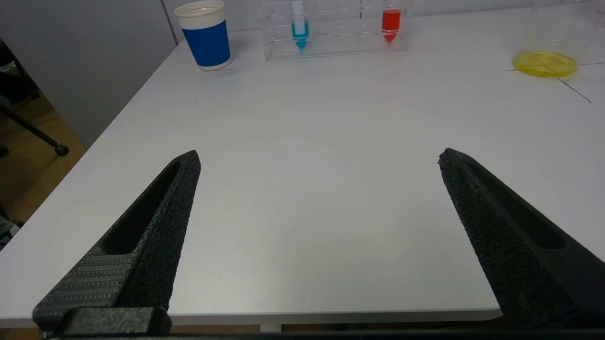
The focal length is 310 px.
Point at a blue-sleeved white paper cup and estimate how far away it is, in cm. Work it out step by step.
Location: (200, 14)
Edges: (186, 39), (227, 32)
Size in the image = √((227 − 186)² + (39 − 32)²) = 42 px
Real size ≈ 6.6 cm
Distance = focal length × real size ÷ size in the image = 310 × 6.6 ÷ 42 = 48.7 cm
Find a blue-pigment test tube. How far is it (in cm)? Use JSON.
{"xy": [299, 21], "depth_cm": 48.9}
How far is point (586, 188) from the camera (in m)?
0.26
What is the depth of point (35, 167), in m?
1.75
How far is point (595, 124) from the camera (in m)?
0.32
